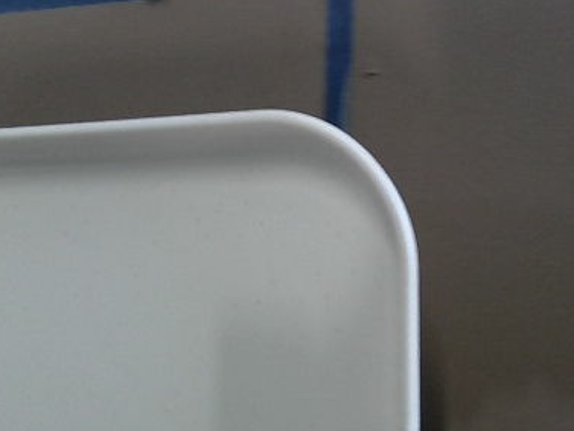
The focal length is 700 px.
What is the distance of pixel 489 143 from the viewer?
0.217 m

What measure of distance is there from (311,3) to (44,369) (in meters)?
0.146

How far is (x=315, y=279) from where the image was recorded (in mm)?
189

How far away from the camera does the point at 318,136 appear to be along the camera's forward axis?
0.600 ft

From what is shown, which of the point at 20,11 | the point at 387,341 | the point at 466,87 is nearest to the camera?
the point at 387,341

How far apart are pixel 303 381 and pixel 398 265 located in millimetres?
41

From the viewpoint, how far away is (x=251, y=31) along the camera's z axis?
25.5cm

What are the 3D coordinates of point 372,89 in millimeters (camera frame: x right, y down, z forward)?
(29, -42, 235)

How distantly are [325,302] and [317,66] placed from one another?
0.094 meters

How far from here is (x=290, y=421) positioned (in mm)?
189

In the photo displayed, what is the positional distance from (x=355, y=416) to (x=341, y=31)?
0.129m

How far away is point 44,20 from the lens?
0.983 feet

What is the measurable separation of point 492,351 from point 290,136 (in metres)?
0.095

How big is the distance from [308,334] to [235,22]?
4.96 inches

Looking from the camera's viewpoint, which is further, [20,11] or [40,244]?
[20,11]

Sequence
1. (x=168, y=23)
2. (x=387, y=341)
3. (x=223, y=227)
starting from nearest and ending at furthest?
(x=387, y=341) → (x=223, y=227) → (x=168, y=23)

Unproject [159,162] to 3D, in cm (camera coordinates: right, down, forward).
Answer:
(-3.6, -1.5, 20.5)

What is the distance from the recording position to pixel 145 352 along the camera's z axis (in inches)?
8.04

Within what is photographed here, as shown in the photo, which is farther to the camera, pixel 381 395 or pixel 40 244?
pixel 40 244

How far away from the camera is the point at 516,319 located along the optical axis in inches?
8.39

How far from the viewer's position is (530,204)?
21.2cm

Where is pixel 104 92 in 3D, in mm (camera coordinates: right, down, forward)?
(-72, -49, 285)

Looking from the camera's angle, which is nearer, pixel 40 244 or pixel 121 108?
pixel 40 244
